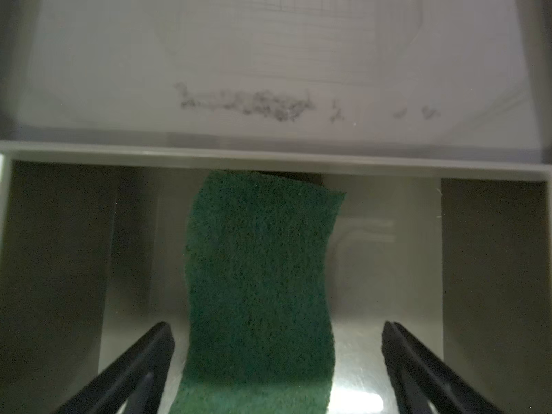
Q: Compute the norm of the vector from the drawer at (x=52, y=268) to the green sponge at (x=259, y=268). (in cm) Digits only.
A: 8.2
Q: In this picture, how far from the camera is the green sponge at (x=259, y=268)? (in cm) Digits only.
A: 10.7
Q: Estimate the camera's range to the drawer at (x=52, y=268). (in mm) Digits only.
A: 94
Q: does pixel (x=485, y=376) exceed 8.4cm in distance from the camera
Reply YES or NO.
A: YES
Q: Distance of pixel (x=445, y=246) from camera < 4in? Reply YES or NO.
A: NO
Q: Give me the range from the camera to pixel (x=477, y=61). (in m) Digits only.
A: 0.083
